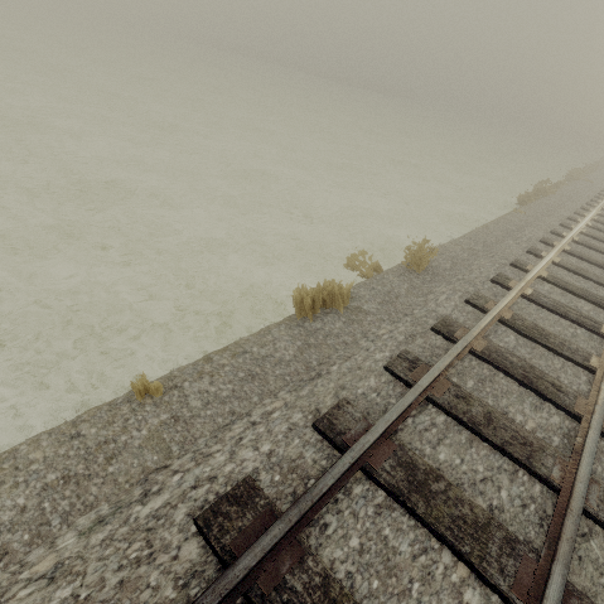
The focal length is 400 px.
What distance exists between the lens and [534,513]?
405 cm

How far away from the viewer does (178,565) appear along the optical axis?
2805 mm

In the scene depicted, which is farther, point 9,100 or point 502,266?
point 9,100

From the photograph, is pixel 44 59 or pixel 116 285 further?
pixel 44 59

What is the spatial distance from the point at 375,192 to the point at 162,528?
49.0 ft

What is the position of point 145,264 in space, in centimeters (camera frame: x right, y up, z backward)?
(-314, 77, -775)

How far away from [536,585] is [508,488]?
2.88 feet

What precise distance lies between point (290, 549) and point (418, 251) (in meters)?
5.97

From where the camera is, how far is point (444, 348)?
5.84 metres

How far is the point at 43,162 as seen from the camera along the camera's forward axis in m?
10.3

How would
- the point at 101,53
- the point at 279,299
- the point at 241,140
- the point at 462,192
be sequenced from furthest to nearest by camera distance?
the point at 101,53 > the point at 462,192 > the point at 241,140 > the point at 279,299

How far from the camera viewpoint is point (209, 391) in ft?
13.8

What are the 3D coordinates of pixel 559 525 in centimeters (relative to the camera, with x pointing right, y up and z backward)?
(217, -187, -391)

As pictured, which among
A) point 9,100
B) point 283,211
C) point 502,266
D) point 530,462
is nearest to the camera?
point 530,462

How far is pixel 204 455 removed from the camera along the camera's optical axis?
3.55m

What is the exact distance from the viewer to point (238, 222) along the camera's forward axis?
34.3 feet

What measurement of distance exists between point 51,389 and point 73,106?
15.0m

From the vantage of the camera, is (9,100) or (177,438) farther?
(9,100)

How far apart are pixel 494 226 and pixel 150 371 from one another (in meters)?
10.7

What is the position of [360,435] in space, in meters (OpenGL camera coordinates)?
(0.53, -1.25, -4.06)

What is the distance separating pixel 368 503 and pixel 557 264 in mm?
8666

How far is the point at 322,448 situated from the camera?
3903mm
